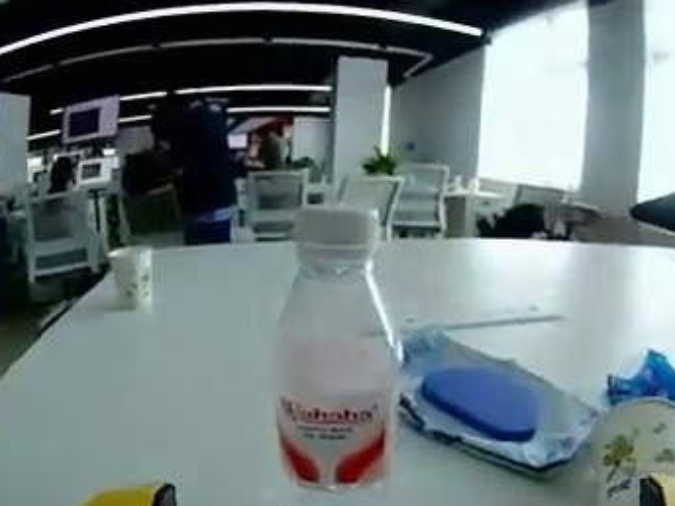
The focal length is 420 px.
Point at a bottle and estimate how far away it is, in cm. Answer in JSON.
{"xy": [340, 352], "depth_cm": 15.3}
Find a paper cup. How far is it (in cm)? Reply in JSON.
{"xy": [134, 259], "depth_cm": 50.9}
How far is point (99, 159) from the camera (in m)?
2.506
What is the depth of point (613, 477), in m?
0.197
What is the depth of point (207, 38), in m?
3.944
